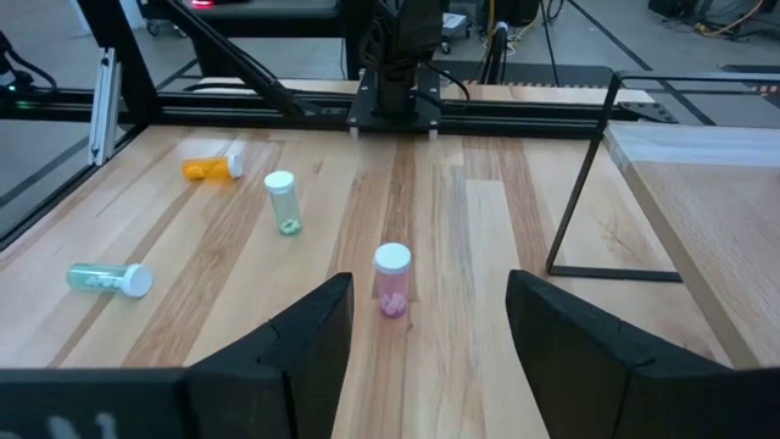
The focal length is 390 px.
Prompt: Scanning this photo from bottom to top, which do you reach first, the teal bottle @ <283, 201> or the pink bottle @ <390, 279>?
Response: The pink bottle

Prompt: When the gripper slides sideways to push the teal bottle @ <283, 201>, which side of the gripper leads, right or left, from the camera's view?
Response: Left

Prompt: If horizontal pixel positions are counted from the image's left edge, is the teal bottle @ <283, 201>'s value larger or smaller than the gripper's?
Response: Smaller

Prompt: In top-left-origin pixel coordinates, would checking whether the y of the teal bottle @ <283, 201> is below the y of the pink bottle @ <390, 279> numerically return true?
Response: Yes

